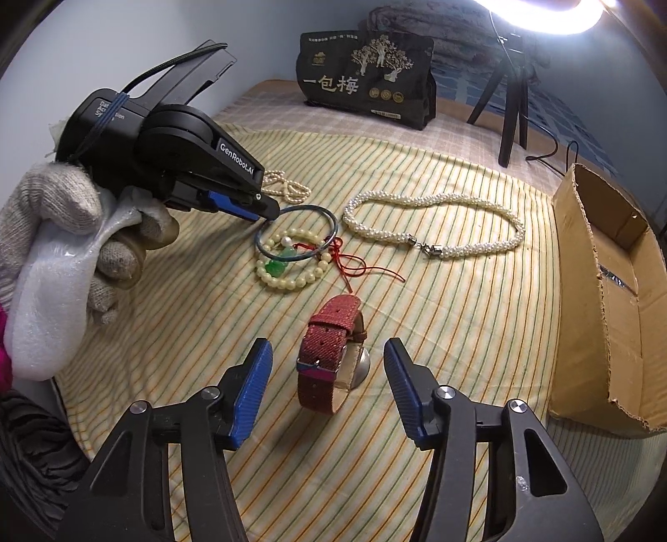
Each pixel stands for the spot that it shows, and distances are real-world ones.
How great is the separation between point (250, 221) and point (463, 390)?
220mm

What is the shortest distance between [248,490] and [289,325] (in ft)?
0.387

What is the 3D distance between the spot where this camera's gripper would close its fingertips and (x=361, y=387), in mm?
39

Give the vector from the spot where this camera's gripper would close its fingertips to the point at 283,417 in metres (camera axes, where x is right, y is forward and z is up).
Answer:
(-0.029, 0.010, -0.050)

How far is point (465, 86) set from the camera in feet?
1.672

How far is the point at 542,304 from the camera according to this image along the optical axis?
152 mm

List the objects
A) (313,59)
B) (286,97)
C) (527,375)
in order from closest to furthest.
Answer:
(527,375), (313,59), (286,97)

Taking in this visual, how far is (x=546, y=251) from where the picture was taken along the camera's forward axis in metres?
0.177

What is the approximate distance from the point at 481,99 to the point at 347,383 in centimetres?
43.2

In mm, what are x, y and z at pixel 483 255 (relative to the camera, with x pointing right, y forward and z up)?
(129, 184, 18)

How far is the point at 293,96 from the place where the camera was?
0.425m

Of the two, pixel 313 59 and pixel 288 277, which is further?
pixel 313 59

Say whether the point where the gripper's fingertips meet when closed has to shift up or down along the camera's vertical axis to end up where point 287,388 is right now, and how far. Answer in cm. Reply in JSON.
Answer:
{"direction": "down", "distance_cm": 3.4}

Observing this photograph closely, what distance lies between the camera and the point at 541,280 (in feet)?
0.533

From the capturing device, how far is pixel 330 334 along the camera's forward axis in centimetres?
10.9

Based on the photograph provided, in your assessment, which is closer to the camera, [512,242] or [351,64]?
[512,242]

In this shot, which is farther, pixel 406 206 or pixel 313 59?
pixel 313 59

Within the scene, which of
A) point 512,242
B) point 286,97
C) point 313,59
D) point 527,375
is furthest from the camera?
point 286,97

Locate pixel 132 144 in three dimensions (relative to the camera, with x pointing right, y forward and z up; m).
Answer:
(-0.087, 0.078, 0.059)

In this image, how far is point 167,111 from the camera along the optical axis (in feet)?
0.266

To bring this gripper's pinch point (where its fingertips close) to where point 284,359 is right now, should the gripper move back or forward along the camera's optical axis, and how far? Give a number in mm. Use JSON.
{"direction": "forward", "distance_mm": 30}

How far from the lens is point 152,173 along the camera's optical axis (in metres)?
0.102

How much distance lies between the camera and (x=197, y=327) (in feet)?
0.582

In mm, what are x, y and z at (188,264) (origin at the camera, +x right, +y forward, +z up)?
(-128, 210, 12)

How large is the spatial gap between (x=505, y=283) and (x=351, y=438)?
0.520 ft

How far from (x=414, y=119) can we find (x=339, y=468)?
40.0 centimetres

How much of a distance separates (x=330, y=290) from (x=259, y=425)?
0.341 ft
